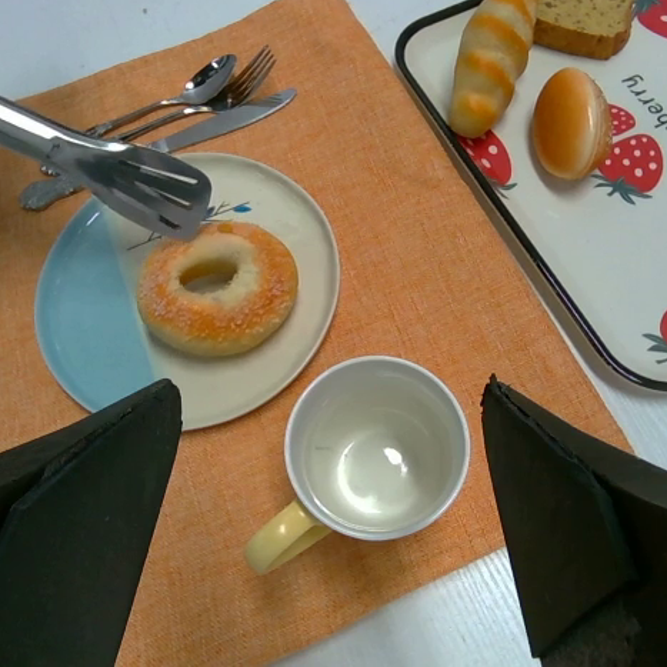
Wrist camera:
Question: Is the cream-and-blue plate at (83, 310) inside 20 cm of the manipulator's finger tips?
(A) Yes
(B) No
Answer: B

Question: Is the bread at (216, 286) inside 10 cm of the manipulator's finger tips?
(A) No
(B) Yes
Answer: A

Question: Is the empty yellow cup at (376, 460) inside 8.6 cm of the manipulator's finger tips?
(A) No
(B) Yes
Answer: A

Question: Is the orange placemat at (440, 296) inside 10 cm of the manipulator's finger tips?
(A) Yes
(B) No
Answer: B

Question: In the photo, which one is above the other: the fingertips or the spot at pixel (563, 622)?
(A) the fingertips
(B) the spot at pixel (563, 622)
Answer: A

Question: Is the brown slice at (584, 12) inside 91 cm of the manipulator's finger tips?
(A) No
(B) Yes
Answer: B

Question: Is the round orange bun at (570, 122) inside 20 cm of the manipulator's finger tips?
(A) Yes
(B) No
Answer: B

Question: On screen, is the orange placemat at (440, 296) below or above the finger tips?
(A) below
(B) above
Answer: B

